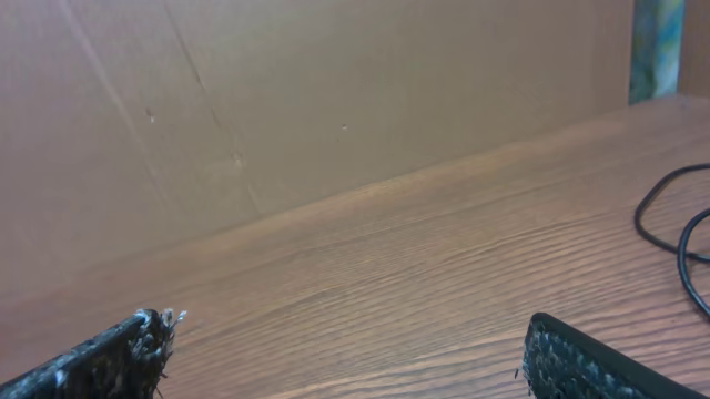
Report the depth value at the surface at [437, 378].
28 centimetres
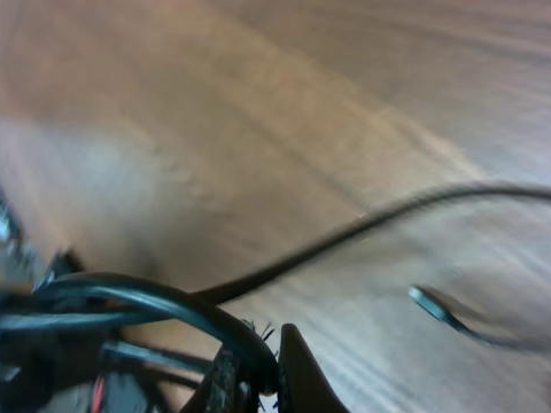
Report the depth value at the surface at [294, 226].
34 centimetres
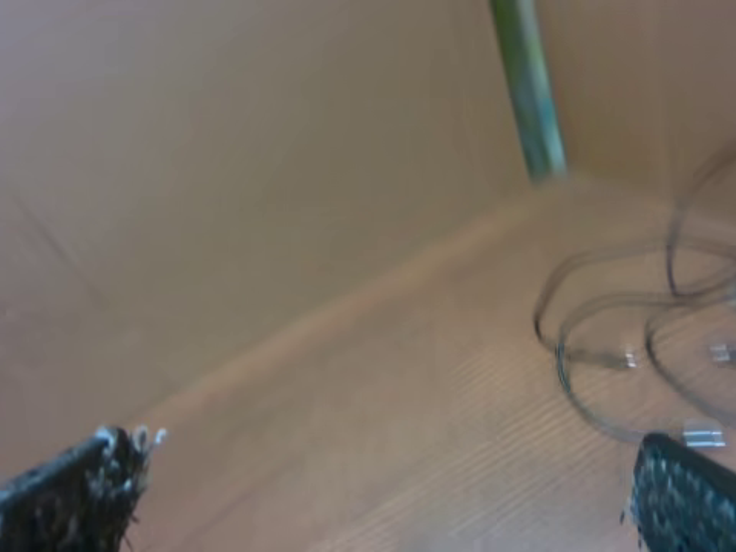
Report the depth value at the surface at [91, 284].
68 centimetres
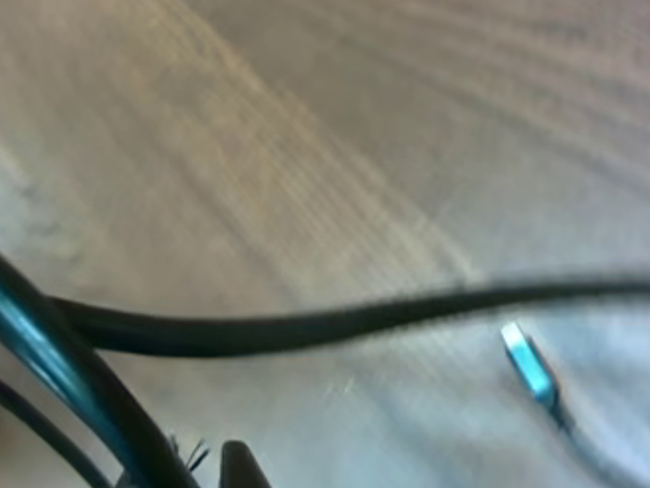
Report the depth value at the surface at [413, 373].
32 centimetres
